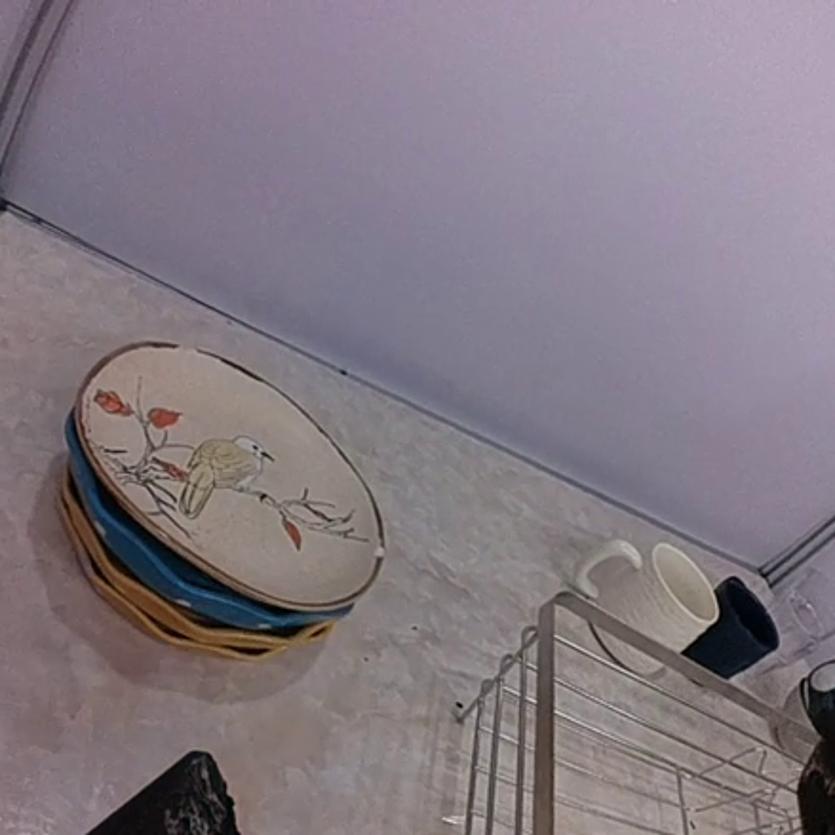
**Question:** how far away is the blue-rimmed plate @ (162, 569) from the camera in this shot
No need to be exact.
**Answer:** approximately 262 mm

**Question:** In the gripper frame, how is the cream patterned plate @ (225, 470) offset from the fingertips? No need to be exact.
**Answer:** 155 mm to the left; 75 mm down; 254 mm forward

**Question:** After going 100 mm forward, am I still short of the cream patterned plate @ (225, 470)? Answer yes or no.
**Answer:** yes

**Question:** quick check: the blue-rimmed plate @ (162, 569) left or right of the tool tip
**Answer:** left

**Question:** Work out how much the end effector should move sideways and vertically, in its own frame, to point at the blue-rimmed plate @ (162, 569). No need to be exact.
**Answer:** 148 mm to the left; 71 mm down

